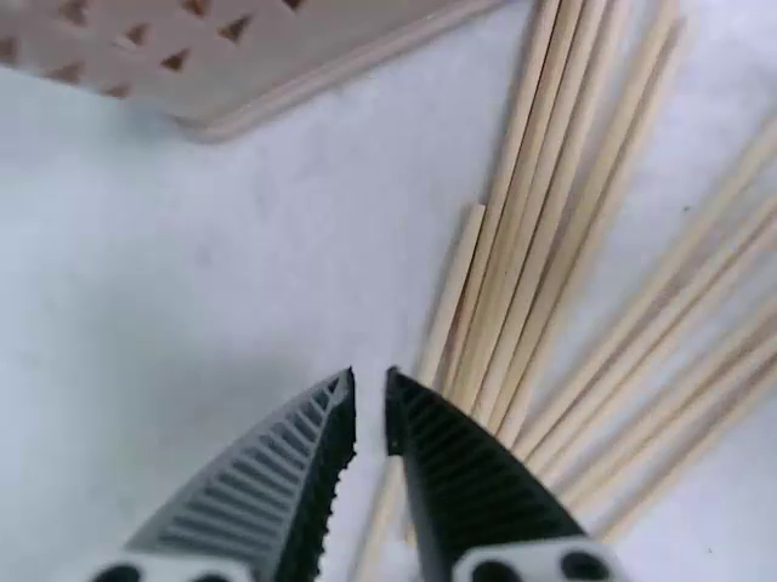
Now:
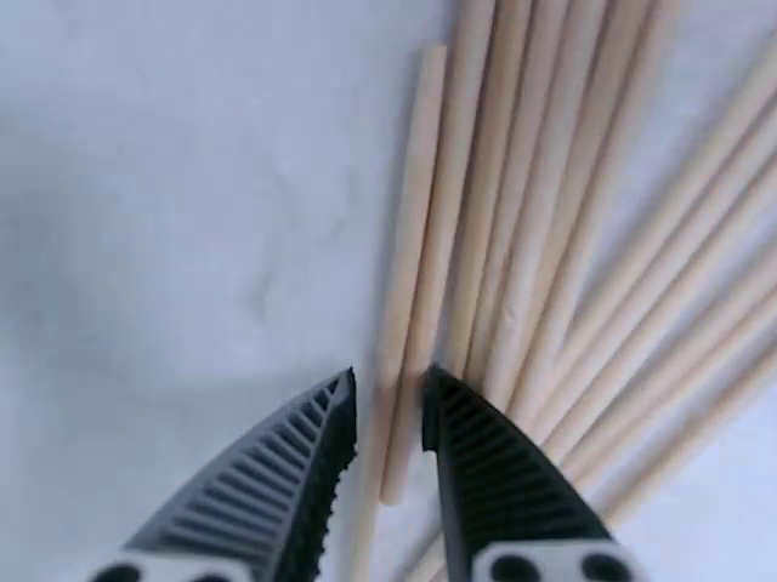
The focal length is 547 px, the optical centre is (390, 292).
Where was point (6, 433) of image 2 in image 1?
[148, 464]
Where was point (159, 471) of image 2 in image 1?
hidden
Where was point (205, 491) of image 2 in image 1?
on the gripper
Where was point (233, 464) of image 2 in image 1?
on the gripper
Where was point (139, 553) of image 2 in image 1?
on the gripper
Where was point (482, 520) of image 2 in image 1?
on the gripper
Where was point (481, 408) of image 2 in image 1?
on the gripper
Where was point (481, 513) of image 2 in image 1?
on the gripper
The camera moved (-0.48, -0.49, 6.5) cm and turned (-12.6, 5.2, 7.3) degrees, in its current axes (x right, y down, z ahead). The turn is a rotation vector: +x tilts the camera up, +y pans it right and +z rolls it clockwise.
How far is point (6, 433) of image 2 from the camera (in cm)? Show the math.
Same point in image 1: (148, 464)
Lens distortion: small
Without the rotation = (148, 464) rotated by (12.6, -5.2, -7.3) degrees = (117, 375)
Parallax in x = 117 - 6 = 111 px
Pixels from centre = 117 - 390 = -273 px
Depth = (focal length * move right - pixels from centre * move ahead) / parallax = (547 * (-0.48) - (-273) * 6.5) / 111 = (-262.56 - (-1774.5)) / 111 = 1511.94 / 111 = 13.6 cm
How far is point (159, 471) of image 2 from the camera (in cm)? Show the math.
Same point in image 1: hidden, so can't triangulate
Estimated depth ≈ 14.2 cm
